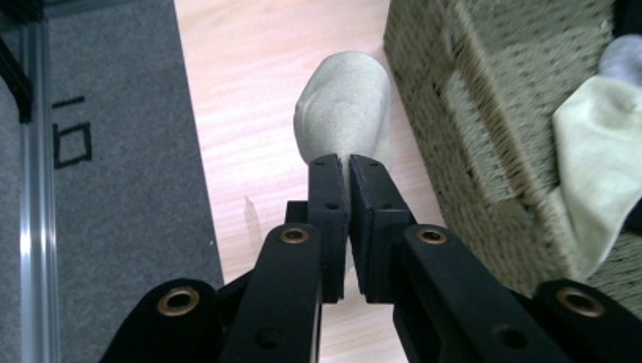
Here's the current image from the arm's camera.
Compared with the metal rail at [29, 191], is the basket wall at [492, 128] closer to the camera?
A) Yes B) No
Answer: A
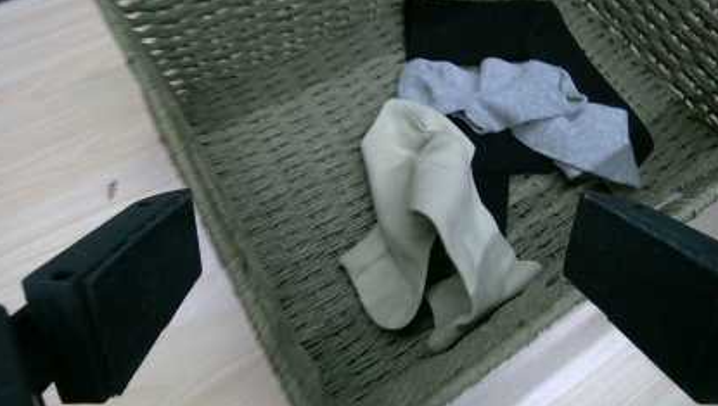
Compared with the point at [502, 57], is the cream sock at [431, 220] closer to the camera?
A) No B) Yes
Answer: B
